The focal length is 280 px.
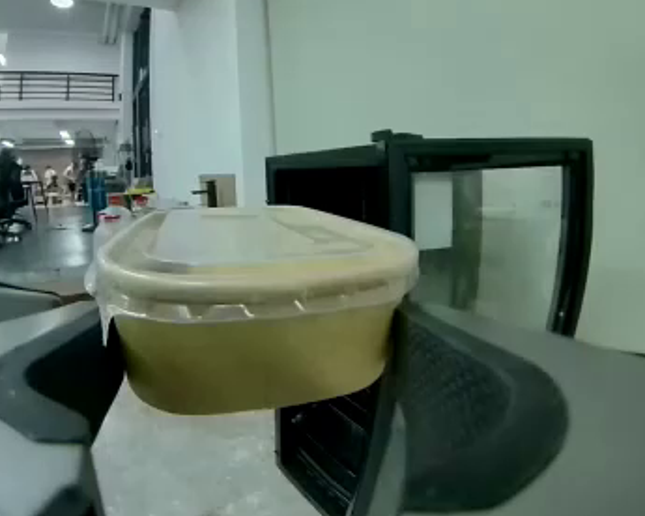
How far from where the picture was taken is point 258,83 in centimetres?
127.3

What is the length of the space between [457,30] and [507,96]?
0.253 m

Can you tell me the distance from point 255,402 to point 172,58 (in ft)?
9.031

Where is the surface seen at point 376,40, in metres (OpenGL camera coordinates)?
(0.243, 0.767, -0.850)

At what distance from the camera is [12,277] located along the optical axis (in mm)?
1411

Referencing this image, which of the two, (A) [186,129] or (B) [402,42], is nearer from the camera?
(B) [402,42]

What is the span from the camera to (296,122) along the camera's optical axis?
1.270 m

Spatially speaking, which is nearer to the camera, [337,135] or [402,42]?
[402,42]

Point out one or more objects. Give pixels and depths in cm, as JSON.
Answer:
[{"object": "container", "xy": [257, 307], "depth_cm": 6.5}]

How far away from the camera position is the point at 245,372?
0.237 ft

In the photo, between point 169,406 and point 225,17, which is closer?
point 169,406

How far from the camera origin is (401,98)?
2.888ft

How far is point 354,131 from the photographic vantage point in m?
1.058

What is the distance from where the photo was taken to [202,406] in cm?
7.3

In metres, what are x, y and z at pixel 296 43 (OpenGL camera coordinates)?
(-0.081, 1.018, -1.108)

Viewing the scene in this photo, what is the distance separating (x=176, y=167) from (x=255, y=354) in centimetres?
249.5

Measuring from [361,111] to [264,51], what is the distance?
29.69 inches

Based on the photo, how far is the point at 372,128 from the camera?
3.262 feet
